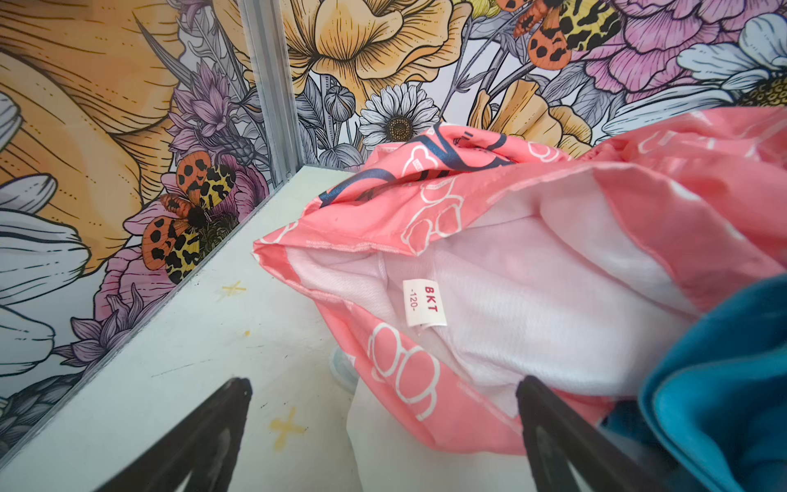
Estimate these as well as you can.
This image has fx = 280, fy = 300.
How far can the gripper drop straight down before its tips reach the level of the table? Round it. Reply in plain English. I'd estimate 11 centimetres.
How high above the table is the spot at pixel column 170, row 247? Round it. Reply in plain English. It's 0 centimetres up.
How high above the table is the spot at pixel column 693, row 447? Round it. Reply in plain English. It's 11 centimetres up.
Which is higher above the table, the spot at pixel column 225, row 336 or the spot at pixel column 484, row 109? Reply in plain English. The spot at pixel column 484, row 109 is higher.
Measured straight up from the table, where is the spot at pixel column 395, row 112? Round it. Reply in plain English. Its height is 8 centimetres.
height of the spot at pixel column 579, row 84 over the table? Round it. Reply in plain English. It's 13 centimetres up.
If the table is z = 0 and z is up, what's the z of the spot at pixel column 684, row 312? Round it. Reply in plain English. Its height is 12 centimetres.
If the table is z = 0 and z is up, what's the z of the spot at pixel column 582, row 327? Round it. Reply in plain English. It's 11 centimetres up.
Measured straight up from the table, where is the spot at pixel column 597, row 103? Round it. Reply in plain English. It's 11 centimetres up.
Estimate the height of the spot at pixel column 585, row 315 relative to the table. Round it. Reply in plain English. It's 11 centimetres up.
